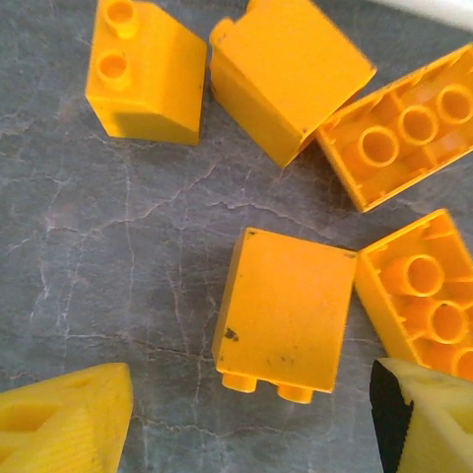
| gripper tip distance to the square yellow-orange brick near (284,309) | 2.0 cm |
| the yellow brick near (146,64) left or right of hand | left |
| gripper advance needed to reach the yellow brick near (146,64) | 5.0 cm |
